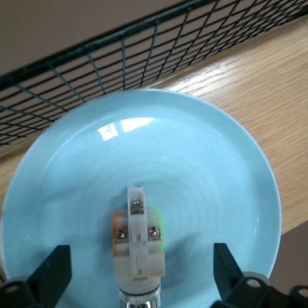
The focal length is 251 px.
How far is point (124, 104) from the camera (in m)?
0.165
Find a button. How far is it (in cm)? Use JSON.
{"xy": [137, 241], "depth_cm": 14.4}
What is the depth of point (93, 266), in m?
0.174
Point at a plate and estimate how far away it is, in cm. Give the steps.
Pixel: (66, 192)
Opposite edges: (5, 198), (279, 198)
Apparent span = 279 - 5 = 274 px
Actual span ≈ 18.3 cm
Distance = focal length × actual span / apparent span = 251 × 18.3 / 274 = 16.8 cm
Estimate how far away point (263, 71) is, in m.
0.192
